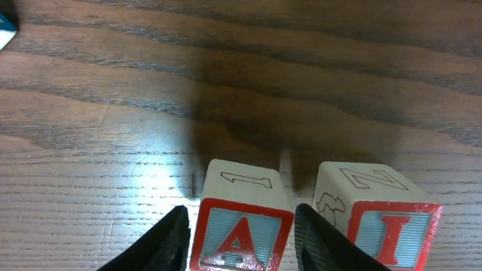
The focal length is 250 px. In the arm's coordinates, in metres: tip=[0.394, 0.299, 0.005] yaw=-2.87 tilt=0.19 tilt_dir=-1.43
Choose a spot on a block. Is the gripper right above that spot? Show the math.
Block: pixel (372, 203)
Where the gripper would land: (238, 223)
Error right in the image ≈ 0.041 m
Error up in the image ≈ 0.018 m
Image right, in the arm's axes = (cos(yaw), sin(yaw)) = (cos(-2.87), sin(-2.87)) = (-0.963, -0.268)
Image up, in the arm's axes = (-sin(yaw), cos(yaw)) = (0.268, -0.963)
Move = error right * image right + error up * image up = 0.041 * (-0.963, -0.268) + 0.018 * (0.268, -0.963) = (-0.035, -0.028) m
Goal = tip + move = (0.394, 0.299) + (-0.035, -0.028) = (0.359, 0.271) m
Distance to move = sqrt((-0.035)^2 + (-0.028)^2) = 0.045 m
Lined up (within 0.02 m)? 0.045 >= 0.02, so no
